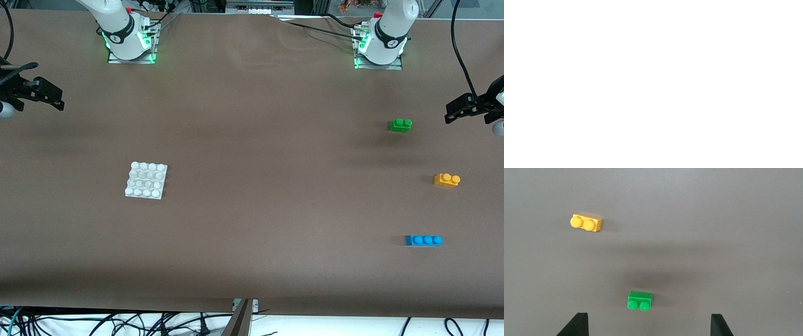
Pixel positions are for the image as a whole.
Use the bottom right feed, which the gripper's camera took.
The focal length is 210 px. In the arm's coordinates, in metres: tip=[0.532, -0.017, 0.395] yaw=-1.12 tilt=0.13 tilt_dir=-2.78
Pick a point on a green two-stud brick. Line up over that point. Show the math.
Green two-stud brick: pixel (639, 300)
Spot straight below the gripper: (661, 231)
Error right in the image ≈ -0.061 m
Error up in the image ≈ -0.178 m
Image right, in the arm's axes = (cos(yaw), sin(yaw)) = (cos(-1.12), sin(-1.12)) = (0.436, -0.900)
Image up, in the arm's axes = (-sin(yaw), cos(yaw)) = (0.900, 0.436)
Move = error right × image right + error up × image up = -0.061 × (0.436, -0.900) + (-0.178) × (0.900, 0.436) = (-0.187, -0.023) m
New position = tip + move = (0.532, -0.017) + (-0.187, -0.023) = (0.345, -0.040) m
Length of the move = √((-0.187)² + (-0.023)²) = 0.188 m
Already lined up (within 0.02 m)? 0.188 ≥ 0.02, so no
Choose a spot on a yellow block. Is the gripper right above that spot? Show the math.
Yellow block: pixel (586, 223)
Spot straight below the gripper: (661, 231)
Error right in the image ≈ -0.181 m
Error up in the image ≈ 0.032 m
Image right, in the arm's axes = (cos(yaw), sin(yaw)) = (cos(-1.12), sin(-1.12)) = (0.436, -0.900)
Image up, in the arm's axes = (-sin(yaw), cos(yaw)) = (0.900, 0.436)
Move = error right × image right + error up × image up = -0.181 × (0.436, -0.900) + 0.032 × (0.900, 0.436) = (-0.050, 0.177) m
New position = tip + move = (0.532, -0.017) + (-0.050, 0.177) = (0.482, 0.160) m
Length of the move = √((-0.050)² + 0.177²) = 0.184 m
Lined up (within 0.02 m)? 0.184 ≥ 0.02, so no
